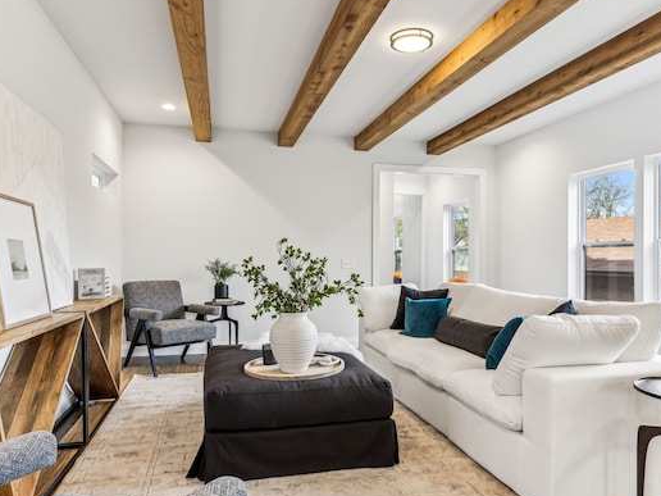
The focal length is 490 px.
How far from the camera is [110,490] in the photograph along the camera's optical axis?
7.64 feet

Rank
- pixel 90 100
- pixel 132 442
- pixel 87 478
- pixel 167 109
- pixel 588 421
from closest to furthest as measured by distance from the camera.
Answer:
pixel 588 421 → pixel 87 478 → pixel 132 442 → pixel 90 100 → pixel 167 109

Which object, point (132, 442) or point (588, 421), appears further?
point (132, 442)

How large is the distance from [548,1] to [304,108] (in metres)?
2.34

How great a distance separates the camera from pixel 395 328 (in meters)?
4.32

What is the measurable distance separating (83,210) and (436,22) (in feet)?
9.96

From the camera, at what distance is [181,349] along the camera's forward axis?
229 inches

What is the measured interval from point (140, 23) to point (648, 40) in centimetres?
323

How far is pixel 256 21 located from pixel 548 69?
2328 mm

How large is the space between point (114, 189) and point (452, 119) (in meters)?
3.65

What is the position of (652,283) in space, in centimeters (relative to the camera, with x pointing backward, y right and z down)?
(-432, 285, 32)

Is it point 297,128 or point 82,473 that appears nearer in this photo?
point 82,473

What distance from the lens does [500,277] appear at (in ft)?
21.2

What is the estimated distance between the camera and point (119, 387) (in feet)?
13.2

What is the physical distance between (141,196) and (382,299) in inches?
119

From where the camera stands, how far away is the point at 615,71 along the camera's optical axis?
3508mm

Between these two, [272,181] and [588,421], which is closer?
[588,421]

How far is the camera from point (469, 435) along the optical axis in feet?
8.55

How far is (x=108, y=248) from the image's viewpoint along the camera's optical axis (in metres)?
4.90

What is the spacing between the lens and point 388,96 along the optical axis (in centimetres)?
461

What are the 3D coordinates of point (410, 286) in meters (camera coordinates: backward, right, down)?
(-4.54, 0.74, 0.36)

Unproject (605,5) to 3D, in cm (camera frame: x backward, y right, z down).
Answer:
(-290, 162, -143)

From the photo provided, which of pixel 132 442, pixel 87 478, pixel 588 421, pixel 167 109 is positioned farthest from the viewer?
pixel 167 109
